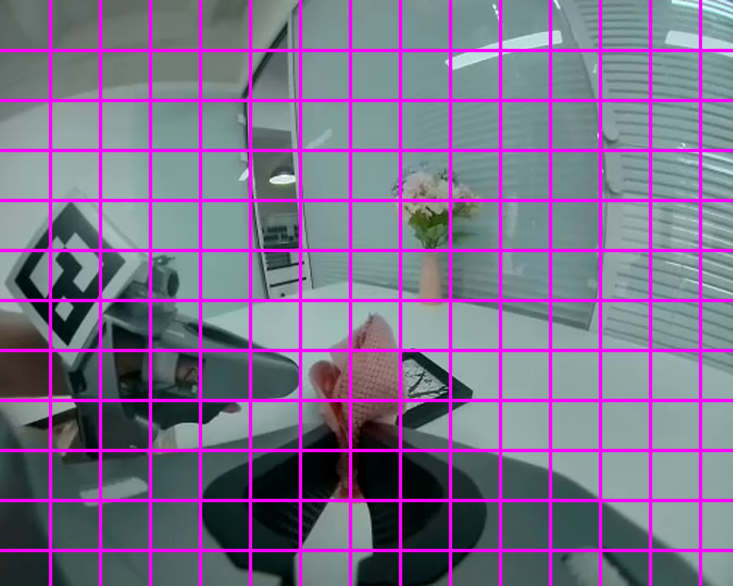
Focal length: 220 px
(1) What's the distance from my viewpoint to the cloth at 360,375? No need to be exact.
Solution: About 10 centimetres
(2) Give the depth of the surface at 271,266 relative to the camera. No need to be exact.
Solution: About 208 centimetres
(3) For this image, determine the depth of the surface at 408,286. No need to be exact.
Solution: About 68 centimetres
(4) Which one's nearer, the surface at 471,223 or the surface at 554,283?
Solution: The surface at 554,283
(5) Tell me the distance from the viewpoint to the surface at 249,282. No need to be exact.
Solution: About 175 centimetres
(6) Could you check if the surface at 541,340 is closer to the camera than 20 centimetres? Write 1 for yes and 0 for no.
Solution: 0
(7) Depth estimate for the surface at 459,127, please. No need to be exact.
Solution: About 45 centimetres
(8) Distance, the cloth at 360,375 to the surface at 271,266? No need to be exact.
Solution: About 221 centimetres
